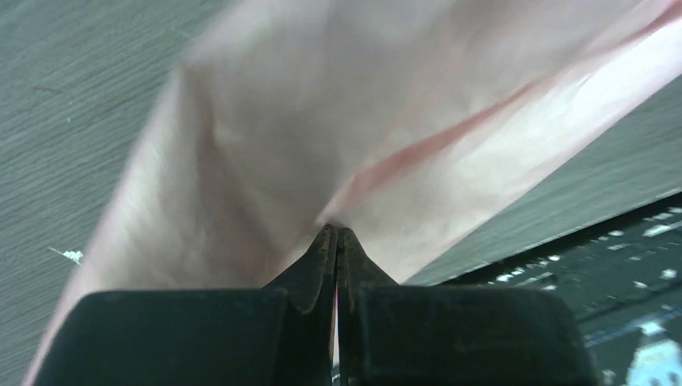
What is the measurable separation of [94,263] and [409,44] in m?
0.21

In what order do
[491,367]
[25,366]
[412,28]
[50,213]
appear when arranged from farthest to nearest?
[25,366] > [50,213] > [412,28] > [491,367]

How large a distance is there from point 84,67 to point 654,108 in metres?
0.30

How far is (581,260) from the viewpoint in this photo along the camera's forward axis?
0.20 meters

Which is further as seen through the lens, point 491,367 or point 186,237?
point 186,237

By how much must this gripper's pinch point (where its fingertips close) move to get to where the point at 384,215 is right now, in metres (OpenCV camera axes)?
(0.026, -0.007, 0.039)

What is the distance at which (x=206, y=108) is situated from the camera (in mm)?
183

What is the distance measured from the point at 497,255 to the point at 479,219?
2.4cm

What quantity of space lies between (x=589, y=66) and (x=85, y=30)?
10.08 inches

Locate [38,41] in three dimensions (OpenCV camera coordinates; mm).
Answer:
(-155, -79, 176)

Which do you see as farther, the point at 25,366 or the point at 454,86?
the point at 25,366

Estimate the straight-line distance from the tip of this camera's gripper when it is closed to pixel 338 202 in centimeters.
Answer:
4.5

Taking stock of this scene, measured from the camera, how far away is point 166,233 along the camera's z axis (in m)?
0.20

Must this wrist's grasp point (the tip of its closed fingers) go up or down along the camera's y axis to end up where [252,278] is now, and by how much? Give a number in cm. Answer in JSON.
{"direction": "down", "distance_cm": 3.1}

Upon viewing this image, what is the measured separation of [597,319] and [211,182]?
238 millimetres

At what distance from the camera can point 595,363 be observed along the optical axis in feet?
0.68

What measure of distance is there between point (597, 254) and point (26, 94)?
32.6 cm

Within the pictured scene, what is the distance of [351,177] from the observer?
19.0cm

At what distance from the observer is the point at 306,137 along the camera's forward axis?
185 mm

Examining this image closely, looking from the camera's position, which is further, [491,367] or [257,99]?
[257,99]

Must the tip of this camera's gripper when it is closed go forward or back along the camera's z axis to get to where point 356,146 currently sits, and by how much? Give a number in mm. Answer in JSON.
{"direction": "forward", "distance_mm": 36}

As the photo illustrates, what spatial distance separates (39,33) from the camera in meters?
0.17

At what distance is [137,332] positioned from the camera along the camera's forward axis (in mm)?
32

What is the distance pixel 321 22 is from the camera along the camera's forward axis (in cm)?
17.2

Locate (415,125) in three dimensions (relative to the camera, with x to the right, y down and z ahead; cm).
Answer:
(3.9, -3.7, 18.4)

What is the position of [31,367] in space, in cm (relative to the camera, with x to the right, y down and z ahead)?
(-19.6, 10.9, 21.8)

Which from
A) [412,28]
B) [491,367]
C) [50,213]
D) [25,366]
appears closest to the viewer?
[491,367]
